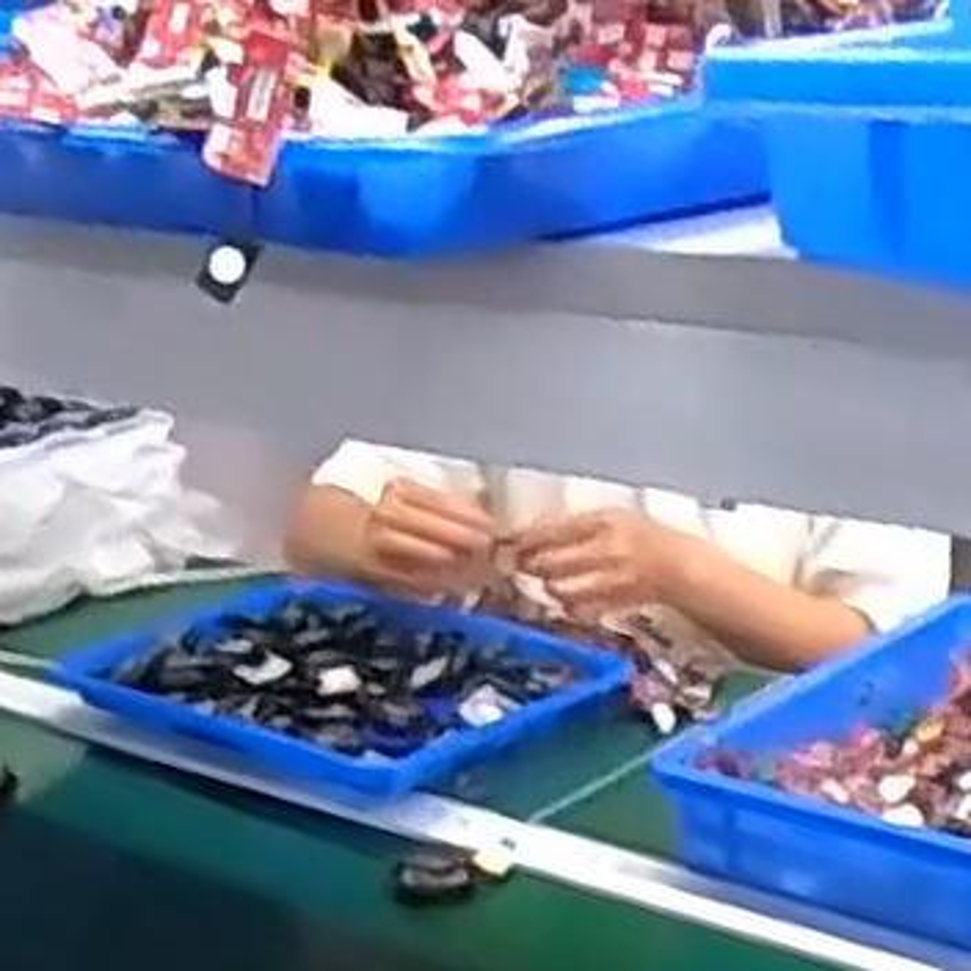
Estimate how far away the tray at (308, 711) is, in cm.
129.1
